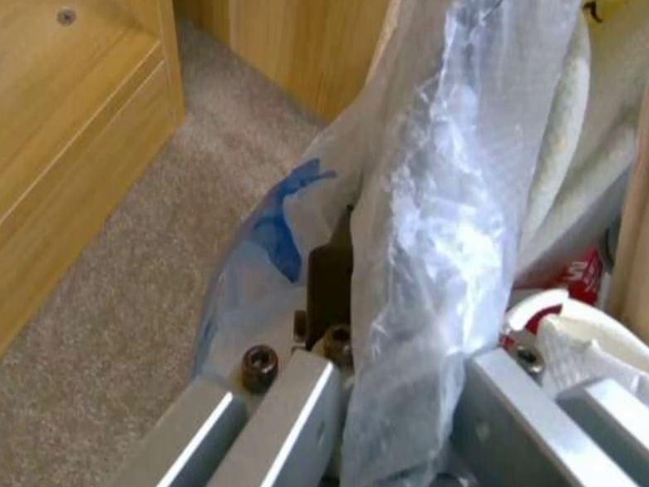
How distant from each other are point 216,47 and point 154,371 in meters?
0.279

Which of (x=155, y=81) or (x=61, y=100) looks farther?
(x=155, y=81)

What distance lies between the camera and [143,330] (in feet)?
1.122

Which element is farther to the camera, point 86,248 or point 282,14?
point 282,14

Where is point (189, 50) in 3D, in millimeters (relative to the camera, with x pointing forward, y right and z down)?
(453, -152, -163)

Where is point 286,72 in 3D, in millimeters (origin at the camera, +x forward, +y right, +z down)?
(448, -42, -142)

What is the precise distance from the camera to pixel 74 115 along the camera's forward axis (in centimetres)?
29.9

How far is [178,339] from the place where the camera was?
345mm

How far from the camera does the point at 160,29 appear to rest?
335 millimetres

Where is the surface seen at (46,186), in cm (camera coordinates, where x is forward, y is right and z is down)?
(28.7, -19.9, -3.1)

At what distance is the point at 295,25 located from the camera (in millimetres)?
410

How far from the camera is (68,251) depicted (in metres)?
0.337

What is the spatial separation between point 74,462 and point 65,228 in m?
0.136

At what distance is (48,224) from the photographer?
11.95 inches

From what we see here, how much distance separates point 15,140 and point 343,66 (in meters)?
0.283

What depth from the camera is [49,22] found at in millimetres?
323

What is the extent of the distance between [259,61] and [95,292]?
249 millimetres

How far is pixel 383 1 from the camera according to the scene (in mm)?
353

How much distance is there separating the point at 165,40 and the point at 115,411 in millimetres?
234

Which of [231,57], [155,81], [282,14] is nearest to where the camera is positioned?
[155,81]

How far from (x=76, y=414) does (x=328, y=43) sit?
0.332m

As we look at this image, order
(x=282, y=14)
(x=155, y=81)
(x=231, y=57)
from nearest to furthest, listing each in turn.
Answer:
1. (x=155, y=81)
2. (x=282, y=14)
3. (x=231, y=57)
